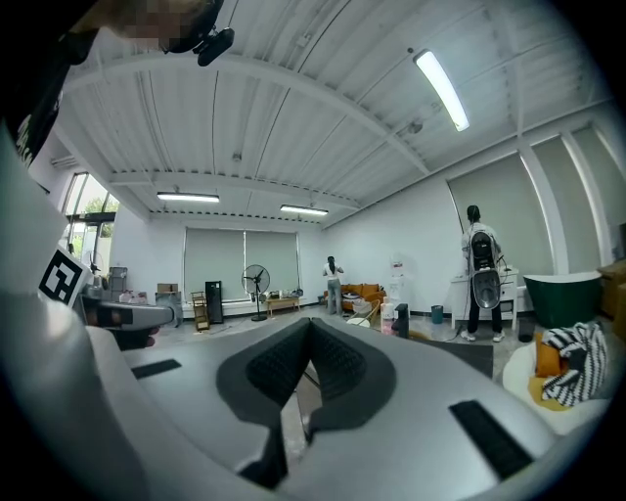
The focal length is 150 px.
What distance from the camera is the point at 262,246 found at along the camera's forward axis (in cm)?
440.4

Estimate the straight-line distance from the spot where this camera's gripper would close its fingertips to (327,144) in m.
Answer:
2.322

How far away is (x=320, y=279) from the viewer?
4.998 meters

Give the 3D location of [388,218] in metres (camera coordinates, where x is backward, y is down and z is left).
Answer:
(-3.167, -0.651, -1.766)

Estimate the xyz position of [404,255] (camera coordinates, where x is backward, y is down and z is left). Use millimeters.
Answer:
(-2834, 200, -1952)

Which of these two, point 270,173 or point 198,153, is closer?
point 198,153

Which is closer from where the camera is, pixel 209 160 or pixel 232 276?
pixel 209 160

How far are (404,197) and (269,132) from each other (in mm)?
2874

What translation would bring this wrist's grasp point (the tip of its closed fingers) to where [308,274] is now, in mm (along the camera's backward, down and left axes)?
(-4759, 888, 145)

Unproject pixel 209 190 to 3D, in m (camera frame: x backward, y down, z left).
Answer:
(-2.541, -1.157, 2.123)

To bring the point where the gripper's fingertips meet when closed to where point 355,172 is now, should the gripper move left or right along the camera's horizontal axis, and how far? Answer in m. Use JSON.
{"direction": "right", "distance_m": 0.784}

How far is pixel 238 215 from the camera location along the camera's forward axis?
3.999 meters

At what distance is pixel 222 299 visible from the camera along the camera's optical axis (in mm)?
3510

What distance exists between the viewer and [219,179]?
215.6 cm

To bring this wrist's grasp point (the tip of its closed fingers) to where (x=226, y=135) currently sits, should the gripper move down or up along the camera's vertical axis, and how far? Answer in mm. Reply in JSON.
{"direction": "up", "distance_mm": 1473}

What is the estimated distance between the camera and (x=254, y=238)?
4.334m

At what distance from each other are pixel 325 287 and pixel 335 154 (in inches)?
162.39

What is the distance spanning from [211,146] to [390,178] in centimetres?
326.0

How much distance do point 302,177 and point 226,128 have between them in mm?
1534

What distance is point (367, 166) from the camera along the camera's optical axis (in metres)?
2.376

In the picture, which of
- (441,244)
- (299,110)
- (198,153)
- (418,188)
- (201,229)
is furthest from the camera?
(201,229)

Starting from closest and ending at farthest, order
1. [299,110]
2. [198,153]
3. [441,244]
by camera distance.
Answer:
[299,110]
[198,153]
[441,244]

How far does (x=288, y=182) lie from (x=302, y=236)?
2530 millimetres

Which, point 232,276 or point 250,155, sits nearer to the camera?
point 250,155

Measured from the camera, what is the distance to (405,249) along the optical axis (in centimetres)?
282.0

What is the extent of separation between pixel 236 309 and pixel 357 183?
430.3cm

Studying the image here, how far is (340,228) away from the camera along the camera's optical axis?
463.6 centimetres
